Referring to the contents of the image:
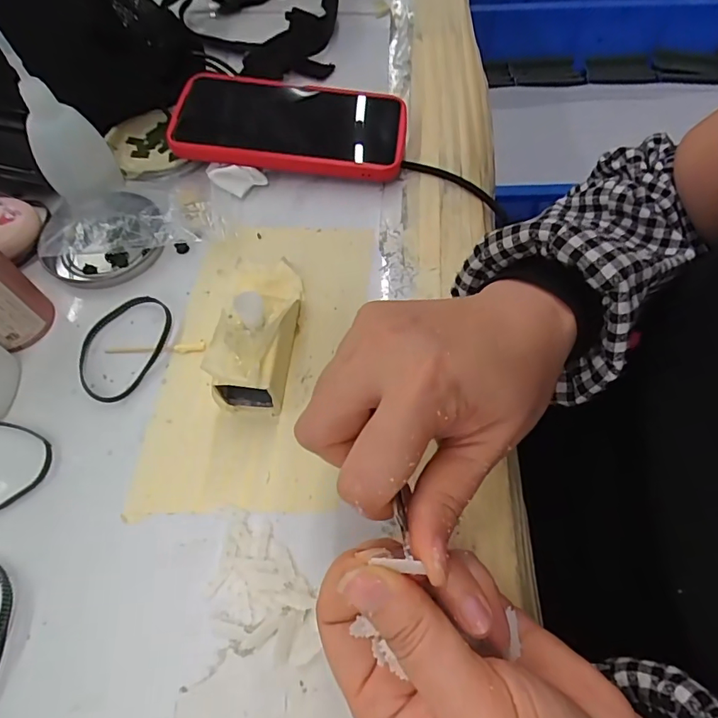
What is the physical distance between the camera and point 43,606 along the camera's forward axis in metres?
0.227

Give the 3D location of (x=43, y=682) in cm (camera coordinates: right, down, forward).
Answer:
(-13.6, 14.0, 21.2)

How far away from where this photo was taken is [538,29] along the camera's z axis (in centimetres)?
70.6

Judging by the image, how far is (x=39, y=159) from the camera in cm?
32.6

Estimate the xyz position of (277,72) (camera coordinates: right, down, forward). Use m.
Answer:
(-0.071, -0.249, 0.426)

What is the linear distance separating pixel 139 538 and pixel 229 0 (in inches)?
20.96

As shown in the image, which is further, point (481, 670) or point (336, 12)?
point (336, 12)

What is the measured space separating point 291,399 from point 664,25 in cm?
81.8

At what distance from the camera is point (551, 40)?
71.1cm

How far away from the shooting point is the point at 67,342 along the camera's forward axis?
30.1cm

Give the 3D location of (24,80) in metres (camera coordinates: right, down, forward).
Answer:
(-0.196, -0.163, 0.294)

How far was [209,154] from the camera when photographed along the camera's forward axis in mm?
352

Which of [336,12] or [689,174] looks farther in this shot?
[336,12]

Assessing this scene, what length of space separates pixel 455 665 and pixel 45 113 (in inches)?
14.54

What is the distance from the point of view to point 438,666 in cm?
14.1

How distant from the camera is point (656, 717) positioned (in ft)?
0.556

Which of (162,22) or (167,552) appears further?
(162,22)

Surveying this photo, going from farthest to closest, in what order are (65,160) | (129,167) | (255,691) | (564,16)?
(564,16)
(129,167)
(65,160)
(255,691)

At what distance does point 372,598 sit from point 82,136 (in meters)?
0.341

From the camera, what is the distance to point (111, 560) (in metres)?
0.236

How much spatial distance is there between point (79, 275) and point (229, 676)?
0.851ft

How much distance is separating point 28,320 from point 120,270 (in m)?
0.062

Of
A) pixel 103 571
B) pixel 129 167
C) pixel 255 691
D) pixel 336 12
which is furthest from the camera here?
pixel 336 12
